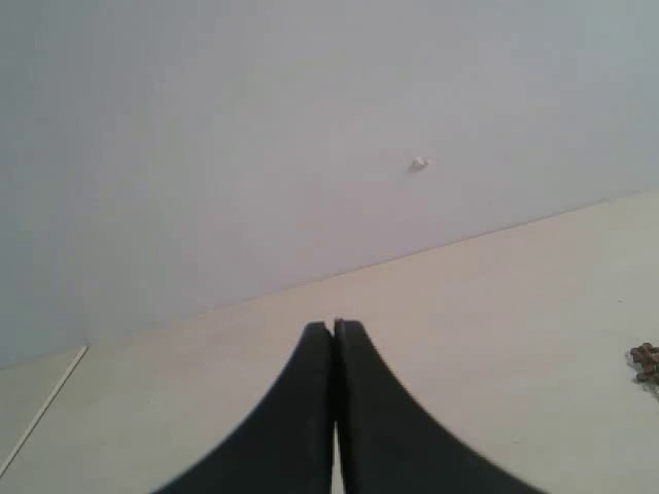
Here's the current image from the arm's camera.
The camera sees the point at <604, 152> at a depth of 66 cm.
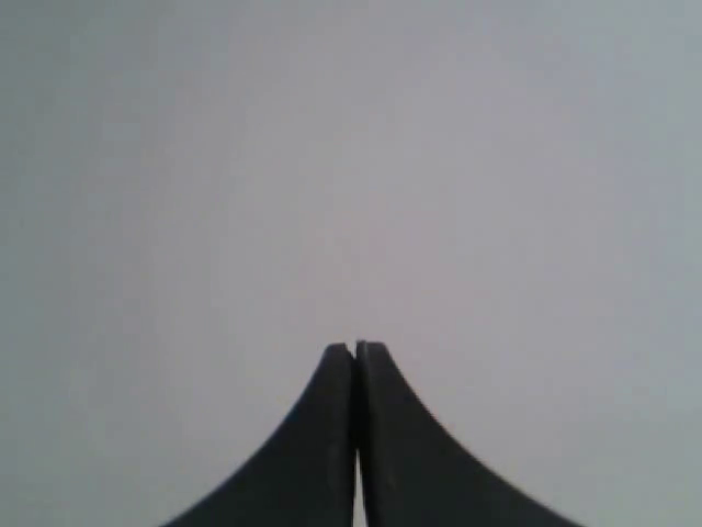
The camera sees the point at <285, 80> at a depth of 49 cm.
